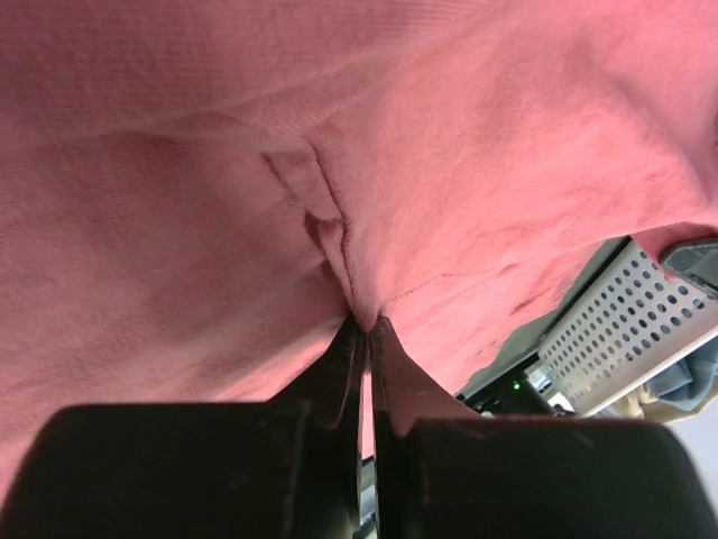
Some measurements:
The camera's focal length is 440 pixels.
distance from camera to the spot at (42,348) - 7.6 cm
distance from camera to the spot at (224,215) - 7.8 cm
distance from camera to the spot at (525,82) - 9.9 cm
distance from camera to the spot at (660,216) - 17.4 cm
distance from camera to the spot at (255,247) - 8.9 cm
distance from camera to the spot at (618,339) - 36.6 cm
